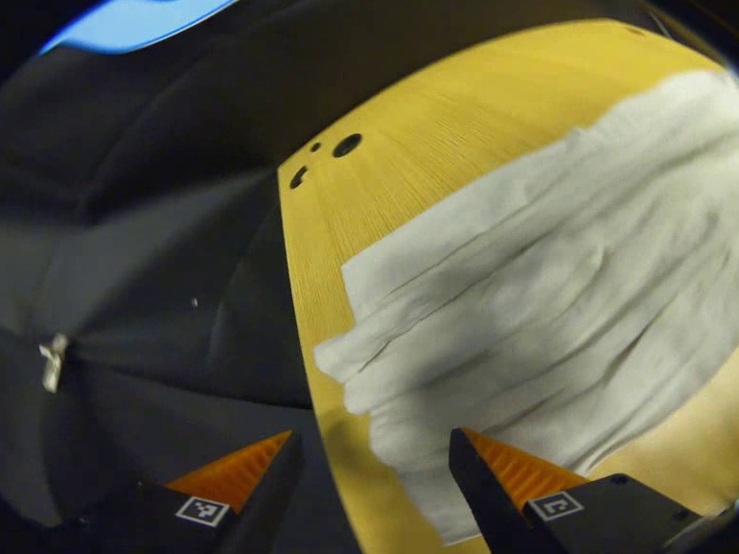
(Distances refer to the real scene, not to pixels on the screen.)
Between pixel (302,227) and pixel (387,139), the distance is 177 millimetres.
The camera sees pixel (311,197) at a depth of 397 millimetres.
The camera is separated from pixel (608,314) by 134 millimetres.
